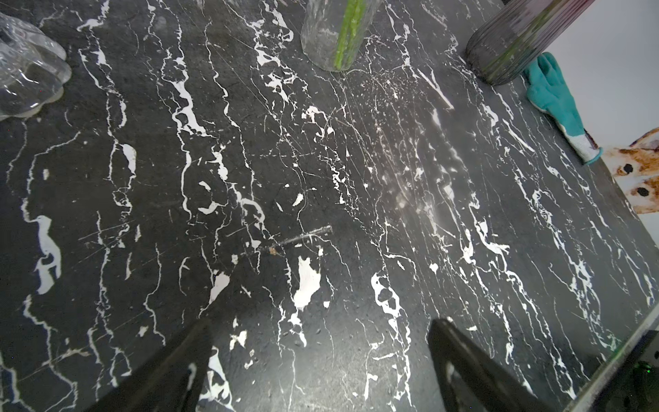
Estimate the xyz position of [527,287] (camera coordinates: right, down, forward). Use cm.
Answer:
(25.9, 10.3, 29.0)

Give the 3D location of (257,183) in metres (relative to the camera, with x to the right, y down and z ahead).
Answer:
(-0.063, -0.016, 0.225)

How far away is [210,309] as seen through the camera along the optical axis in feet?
0.597

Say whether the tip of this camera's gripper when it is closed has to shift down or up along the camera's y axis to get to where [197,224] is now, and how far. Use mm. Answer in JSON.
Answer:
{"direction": "up", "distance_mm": 32}

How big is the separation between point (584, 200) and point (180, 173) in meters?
0.599

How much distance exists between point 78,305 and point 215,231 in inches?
3.81

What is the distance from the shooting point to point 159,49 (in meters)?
0.235

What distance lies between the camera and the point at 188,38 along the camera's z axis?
0.817ft

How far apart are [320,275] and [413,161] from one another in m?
0.181

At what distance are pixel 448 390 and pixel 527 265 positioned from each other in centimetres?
30.5

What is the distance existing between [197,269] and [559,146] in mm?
598

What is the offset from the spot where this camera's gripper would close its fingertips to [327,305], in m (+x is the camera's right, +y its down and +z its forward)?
(0.004, 0.039, 0.115)

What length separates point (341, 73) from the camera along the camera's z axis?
0.999ft

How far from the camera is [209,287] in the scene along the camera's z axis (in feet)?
0.611

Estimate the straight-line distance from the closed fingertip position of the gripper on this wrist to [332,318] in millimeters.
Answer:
123

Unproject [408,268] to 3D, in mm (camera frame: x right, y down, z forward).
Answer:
(93, 68, 247)

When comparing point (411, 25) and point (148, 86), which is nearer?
point (148, 86)

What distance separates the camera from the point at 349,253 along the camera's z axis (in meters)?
0.232

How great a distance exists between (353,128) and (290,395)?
25.6 cm

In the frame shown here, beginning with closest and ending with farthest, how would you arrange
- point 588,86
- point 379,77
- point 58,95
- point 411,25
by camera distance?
point 58,95 < point 379,77 < point 411,25 < point 588,86

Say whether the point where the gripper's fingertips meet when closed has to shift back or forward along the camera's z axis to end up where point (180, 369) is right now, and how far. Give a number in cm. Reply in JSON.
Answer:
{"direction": "back", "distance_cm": 2.3}

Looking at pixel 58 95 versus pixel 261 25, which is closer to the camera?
pixel 58 95

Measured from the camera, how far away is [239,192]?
0.709 ft

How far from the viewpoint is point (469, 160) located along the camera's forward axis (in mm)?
329

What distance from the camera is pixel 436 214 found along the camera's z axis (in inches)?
11.05

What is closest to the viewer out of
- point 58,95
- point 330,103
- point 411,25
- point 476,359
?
point 476,359

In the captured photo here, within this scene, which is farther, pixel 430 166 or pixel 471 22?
pixel 471 22
